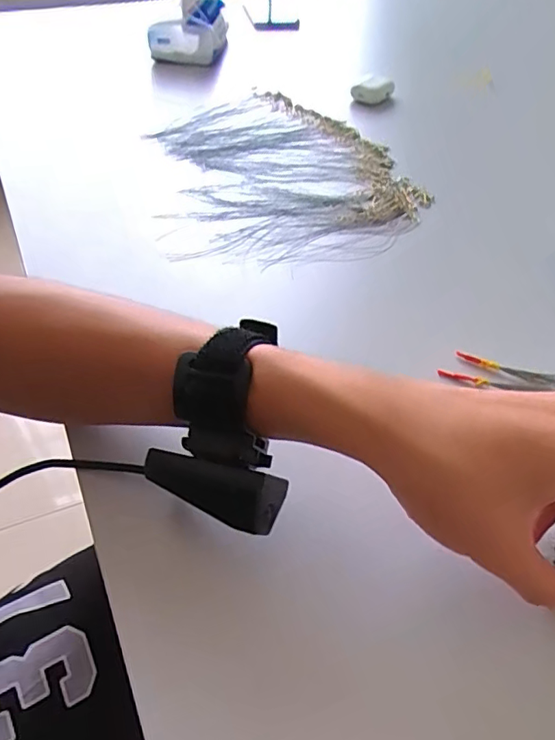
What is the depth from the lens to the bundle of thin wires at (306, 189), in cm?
55.4
